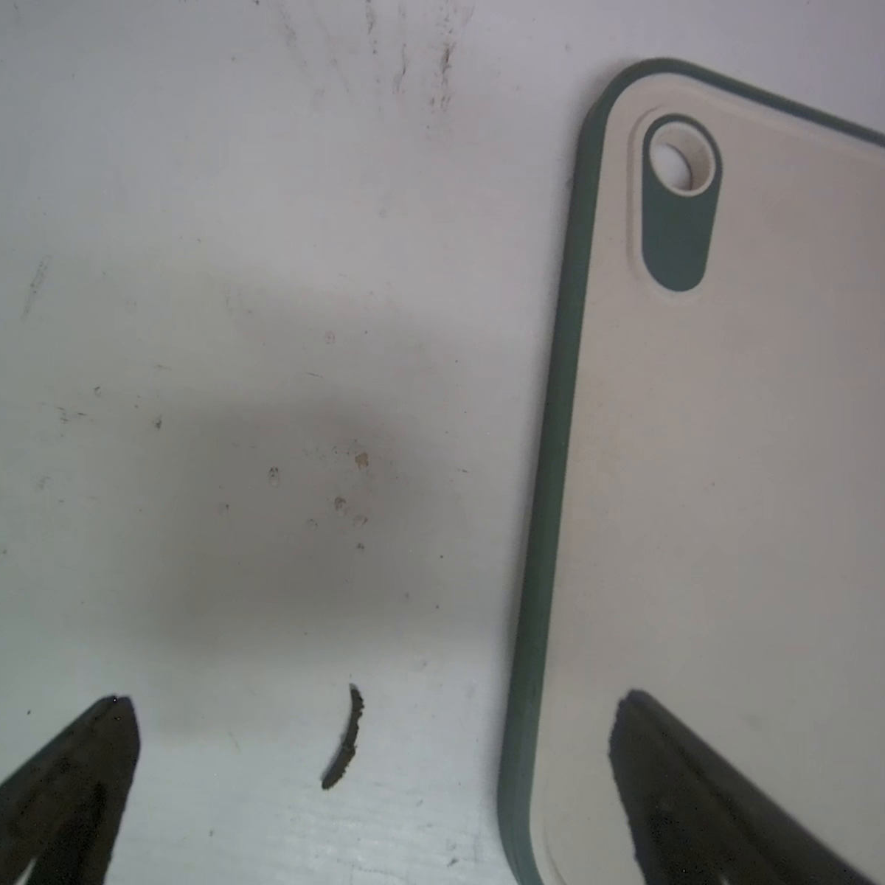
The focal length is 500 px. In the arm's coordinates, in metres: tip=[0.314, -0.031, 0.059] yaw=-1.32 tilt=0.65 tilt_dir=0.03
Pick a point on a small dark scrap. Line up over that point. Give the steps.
Small dark scrap: at (332, 776)
Going straight down, the gripper lands at: (350, 650)
Gap right in the picture ≈ -0.005 m
Gap up in the picture ≈ -0.032 m
Picture right, in the arm's axes = (cos(yaw), sin(yaw)) = (cos(-1.32), sin(-1.32)) = (0.248, -0.969)
Picture up, in the arm's axes = (-sin(yaw), cos(yaw)) = (0.969, 0.248)
Move = gap right * picture right + gap up * picture up = -0.005 * (0.248, -0.969) + (-0.032) * (0.969, 0.248) = (-0.032, -0.003) m
New position = tip + move = (0.314, -0.031) + (-0.032, -0.003) = (0.282, -0.034) m
Distance to move = sqrt((-0.032)^2 + (-0.003)^2) = 0.032 m
Lined up before the move (within 0.02 m)? 0.032 >= 0.02, so no
